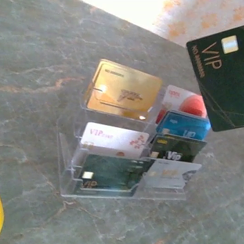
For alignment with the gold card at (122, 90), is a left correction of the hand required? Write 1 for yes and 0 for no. 1
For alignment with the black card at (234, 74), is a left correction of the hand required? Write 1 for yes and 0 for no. 0
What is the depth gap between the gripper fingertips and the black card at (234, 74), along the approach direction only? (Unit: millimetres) about 104 millimetres
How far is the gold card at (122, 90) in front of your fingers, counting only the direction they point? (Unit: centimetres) about 23 centimetres
